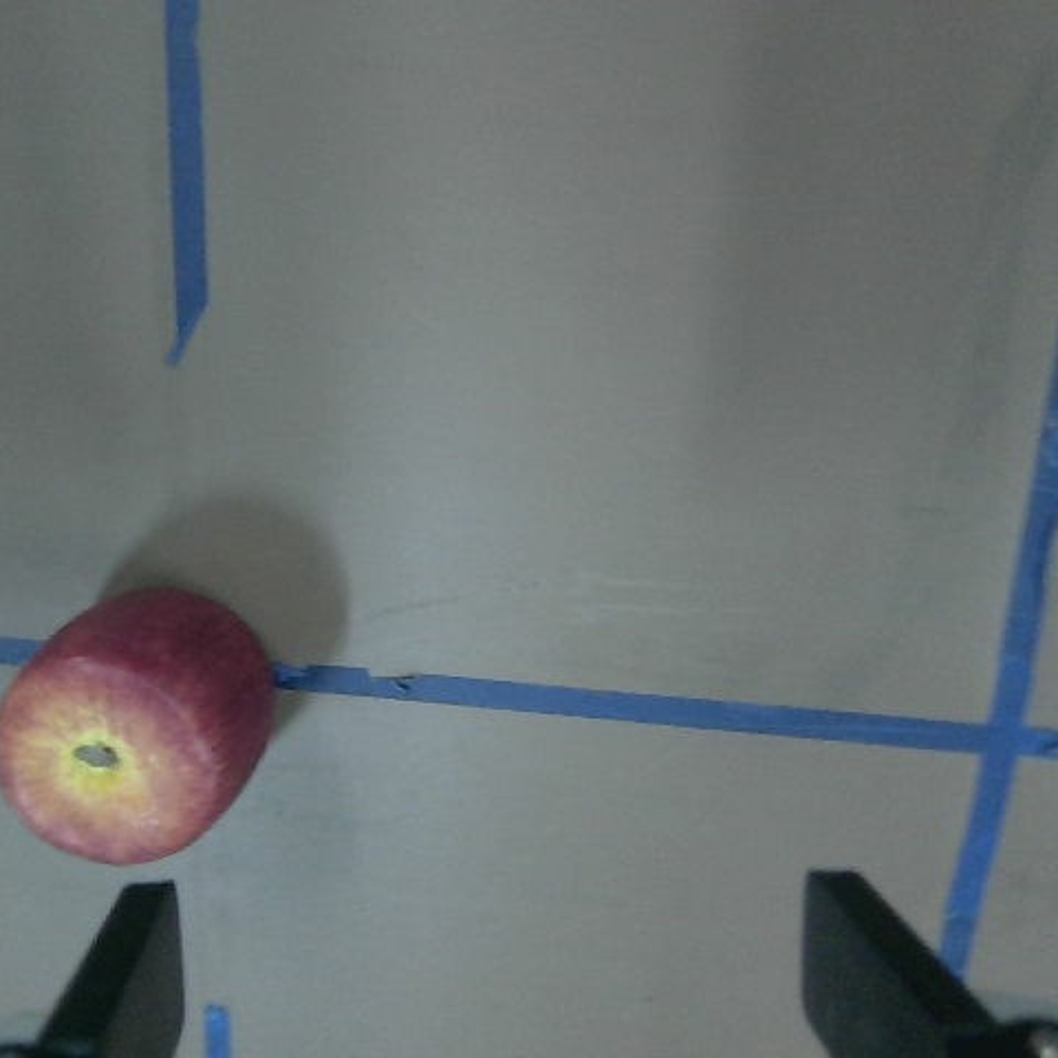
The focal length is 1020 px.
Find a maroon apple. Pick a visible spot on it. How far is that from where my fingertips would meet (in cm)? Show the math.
Where the fingertips would meet: pixel (487, 904), depth ≈ 16.0 cm
Maroon apple: pixel (133, 726), depth ≈ 27.4 cm
Ahead = object depth − fingertip depth = 27.4 − 16.0 = 11.4 cm
Right of the fingertips ≈ -8.8 cm
Down from the fingertips ≈ -0.5 cm
Straight-line distance = √(ahead² + right² + down²) = √(11.4² + (-8.8)² + (-0.5)²) = 14.4 cm
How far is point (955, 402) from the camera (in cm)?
27.4
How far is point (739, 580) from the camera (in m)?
0.296
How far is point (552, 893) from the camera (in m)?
0.336
